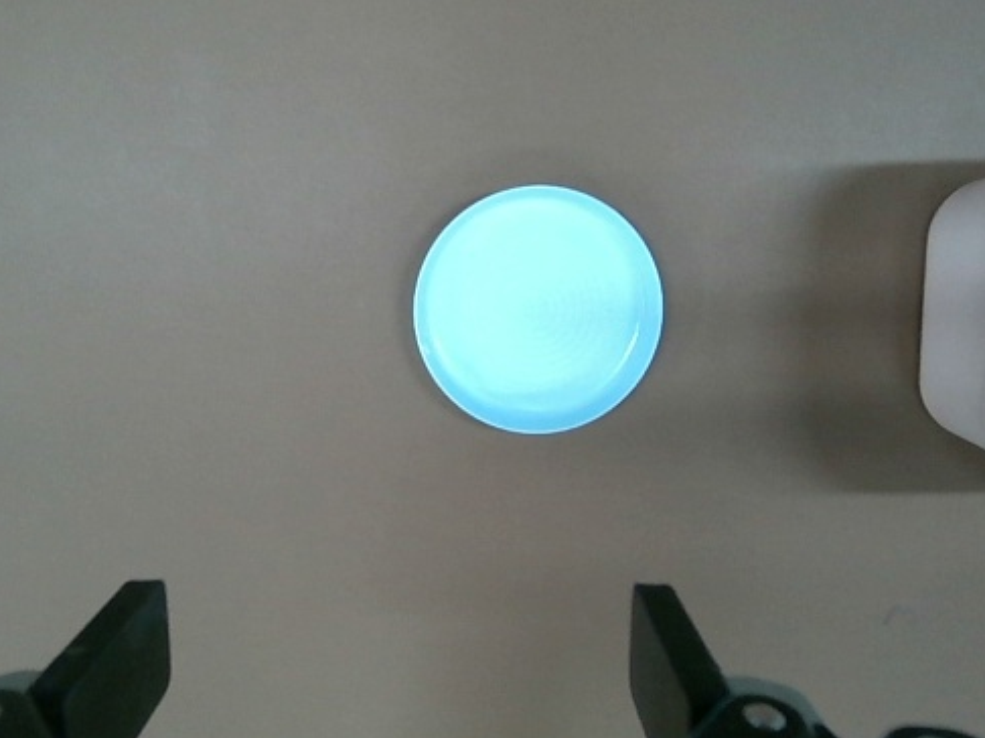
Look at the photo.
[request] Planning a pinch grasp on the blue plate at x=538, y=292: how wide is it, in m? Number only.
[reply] 0.187
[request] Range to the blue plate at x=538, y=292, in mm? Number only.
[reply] 602
